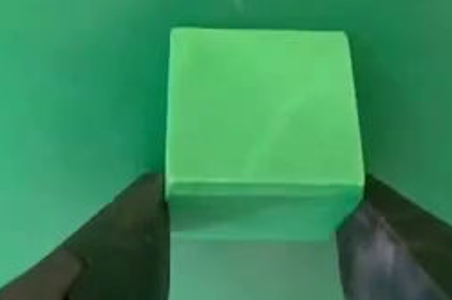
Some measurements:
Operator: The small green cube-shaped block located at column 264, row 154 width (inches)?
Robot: Around 1.2in
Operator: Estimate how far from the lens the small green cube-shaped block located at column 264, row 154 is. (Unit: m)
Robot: Around 0.089m
